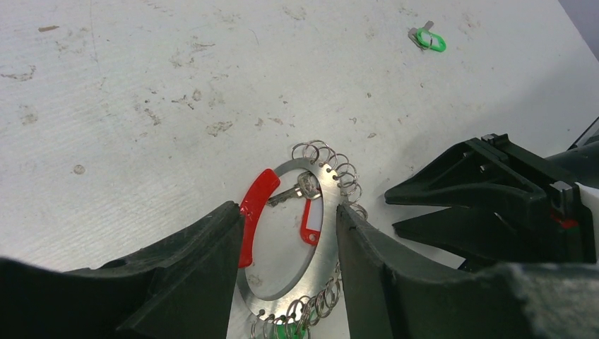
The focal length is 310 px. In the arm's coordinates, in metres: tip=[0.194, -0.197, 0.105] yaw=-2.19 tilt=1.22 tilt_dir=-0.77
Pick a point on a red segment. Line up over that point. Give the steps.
Red segment: at (267, 183)
Spot straight below the gripper: (245, 230)
Error right in the image: about 0.014 m
Error up in the image: about 0.038 m
Image right, in the arm's axes = (cos(yaw), sin(yaw)) = (cos(-2.19), sin(-2.19)) = (-0.580, -0.814)
Image up, in the arm's axes = (-sin(yaw), cos(yaw)) = (0.814, -0.580)
Move = error right * image right + error up * image up = 0.014 * (-0.580, -0.814) + 0.038 * (0.814, -0.580) = (0.023, -0.033) m
New position = tip + move = (0.194, -0.197) + (0.023, -0.033) = (0.217, -0.230) m
Length of the move = sqrt(0.023^2 + (-0.033)^2) = 0.040 m
Lined up to begin with (within 0.02 m)? 0.040 >= 0.02, so no
